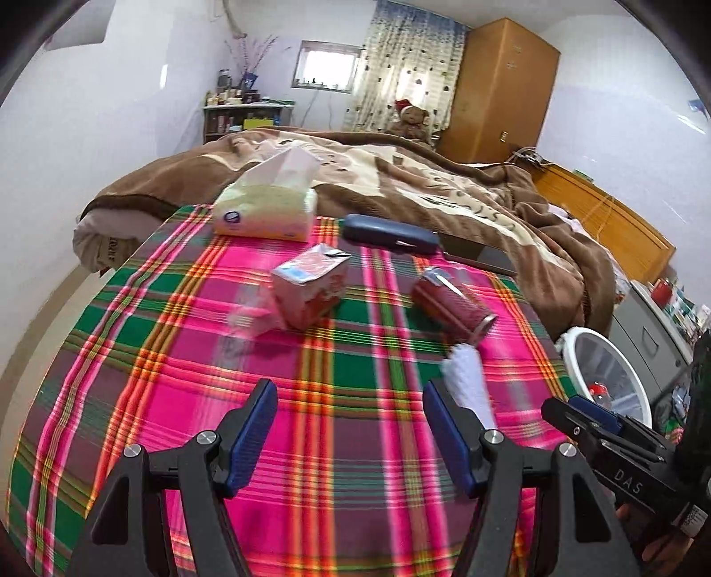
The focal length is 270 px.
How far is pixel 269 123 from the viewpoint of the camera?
5.711ft

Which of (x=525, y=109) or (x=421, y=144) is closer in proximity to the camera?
(x=525, y=109)

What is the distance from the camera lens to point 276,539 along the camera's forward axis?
0.114 meters

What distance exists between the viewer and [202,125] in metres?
1.618

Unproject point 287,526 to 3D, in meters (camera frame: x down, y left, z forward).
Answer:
(0.128, 0.038, 0.122)

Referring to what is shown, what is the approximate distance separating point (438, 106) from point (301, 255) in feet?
8.580

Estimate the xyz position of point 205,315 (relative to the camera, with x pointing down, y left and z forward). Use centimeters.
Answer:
(0.4, 13.7, 22.9)

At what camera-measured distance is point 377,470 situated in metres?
0.161

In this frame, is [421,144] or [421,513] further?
[421,144]

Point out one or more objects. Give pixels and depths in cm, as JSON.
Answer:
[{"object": "plaid counter", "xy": [338, 444], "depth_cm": 17.2}]

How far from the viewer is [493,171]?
134.6cm

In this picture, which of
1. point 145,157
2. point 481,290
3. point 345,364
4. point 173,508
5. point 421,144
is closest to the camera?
point 173,508

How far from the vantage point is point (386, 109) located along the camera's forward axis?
6.485 ft

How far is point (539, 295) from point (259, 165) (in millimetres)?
741

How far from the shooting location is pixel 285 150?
29.2cm

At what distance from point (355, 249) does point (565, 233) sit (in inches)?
36.77

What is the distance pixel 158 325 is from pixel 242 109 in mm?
2432

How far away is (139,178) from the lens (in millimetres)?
450
